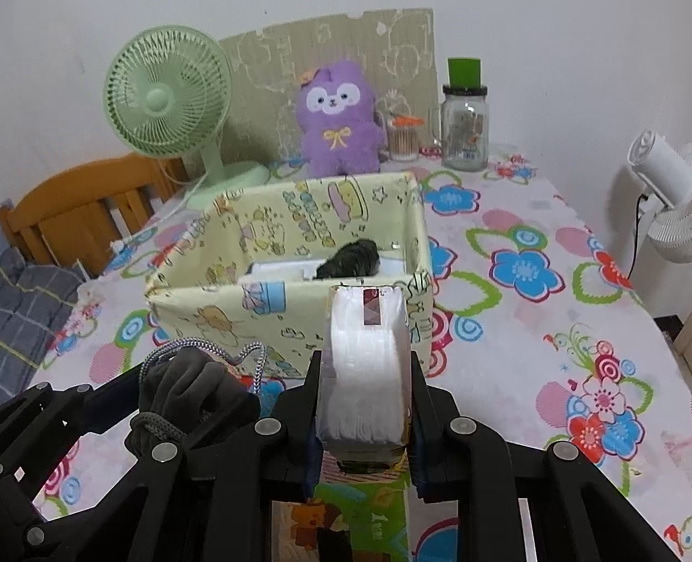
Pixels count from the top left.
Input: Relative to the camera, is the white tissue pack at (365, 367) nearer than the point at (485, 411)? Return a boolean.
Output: true
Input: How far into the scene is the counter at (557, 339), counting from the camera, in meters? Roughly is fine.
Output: Looks like 0.24 meters.
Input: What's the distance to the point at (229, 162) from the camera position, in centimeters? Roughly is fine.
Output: The depth is 68 centimeters.
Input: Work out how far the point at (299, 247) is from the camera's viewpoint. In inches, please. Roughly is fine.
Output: It's 14 inches away.
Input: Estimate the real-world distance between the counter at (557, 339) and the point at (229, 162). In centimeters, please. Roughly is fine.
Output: Roughly 69 centimeters in a straight line.
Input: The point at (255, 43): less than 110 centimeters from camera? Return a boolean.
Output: true
